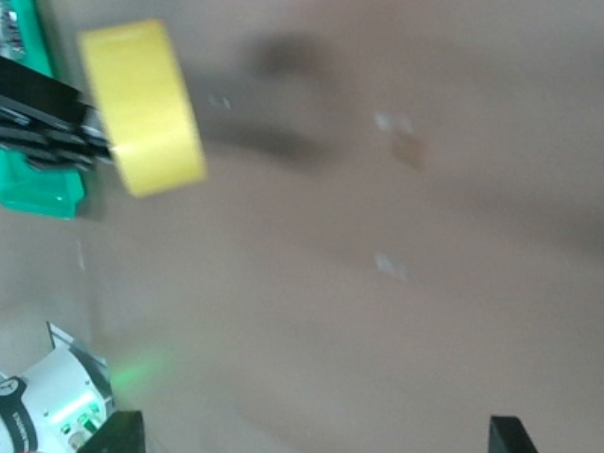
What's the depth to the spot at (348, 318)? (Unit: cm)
The camera is 58.1 centimetres from the spot at (348, 318).

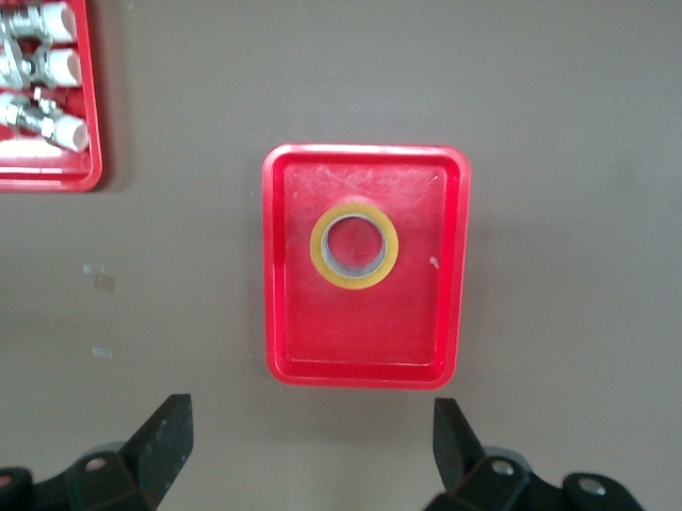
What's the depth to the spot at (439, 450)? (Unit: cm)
The camera is 14.0 centimetres from the spot at (439, 450).

